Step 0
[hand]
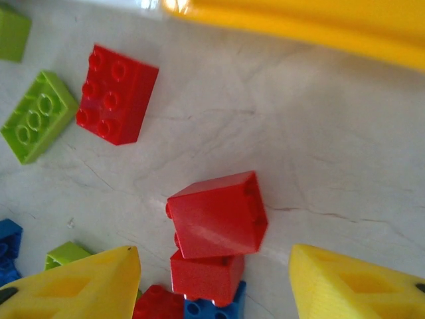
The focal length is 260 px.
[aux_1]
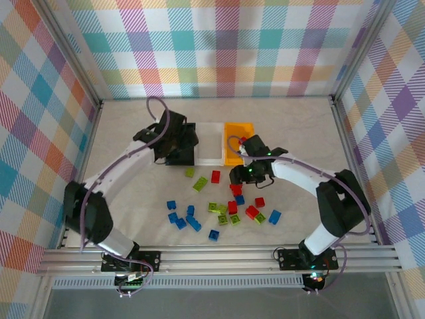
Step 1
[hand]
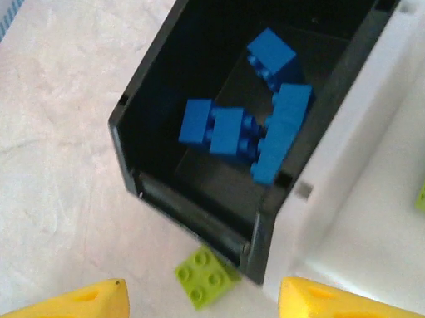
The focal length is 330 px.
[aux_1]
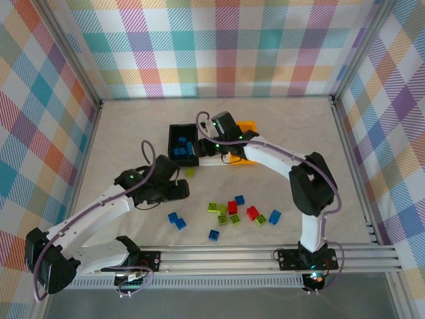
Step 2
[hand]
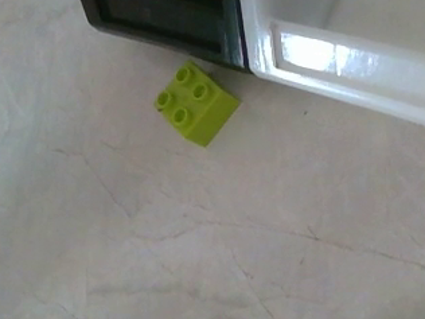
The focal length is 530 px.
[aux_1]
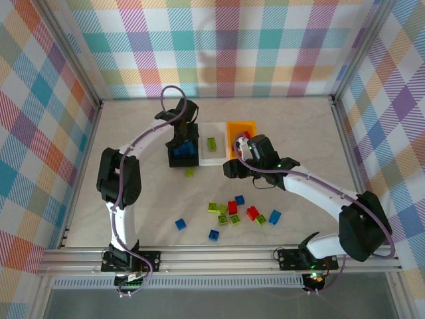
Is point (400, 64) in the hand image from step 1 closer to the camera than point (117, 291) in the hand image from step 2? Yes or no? Yes.
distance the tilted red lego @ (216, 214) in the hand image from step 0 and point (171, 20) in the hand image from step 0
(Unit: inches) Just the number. 4.2
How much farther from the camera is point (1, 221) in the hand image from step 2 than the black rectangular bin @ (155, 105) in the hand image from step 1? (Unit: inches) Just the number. 5.9
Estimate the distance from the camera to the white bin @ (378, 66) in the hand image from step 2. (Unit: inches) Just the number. 7.7
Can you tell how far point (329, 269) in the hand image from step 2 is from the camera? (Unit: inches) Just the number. 9.1
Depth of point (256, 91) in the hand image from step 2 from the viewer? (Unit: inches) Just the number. 10.9
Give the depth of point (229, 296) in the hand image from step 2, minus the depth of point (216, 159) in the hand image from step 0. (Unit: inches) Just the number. 4.2
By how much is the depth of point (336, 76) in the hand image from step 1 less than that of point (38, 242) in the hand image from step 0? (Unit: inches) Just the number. 2.6
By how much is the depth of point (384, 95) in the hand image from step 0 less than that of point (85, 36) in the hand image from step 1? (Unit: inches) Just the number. 9.9
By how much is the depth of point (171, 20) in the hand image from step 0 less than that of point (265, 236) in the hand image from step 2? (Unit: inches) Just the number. 4.3
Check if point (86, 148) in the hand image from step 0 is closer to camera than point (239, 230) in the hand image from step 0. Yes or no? No.
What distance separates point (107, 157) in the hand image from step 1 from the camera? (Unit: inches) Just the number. 11.9
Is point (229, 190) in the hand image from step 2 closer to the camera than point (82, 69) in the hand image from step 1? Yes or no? Yes.
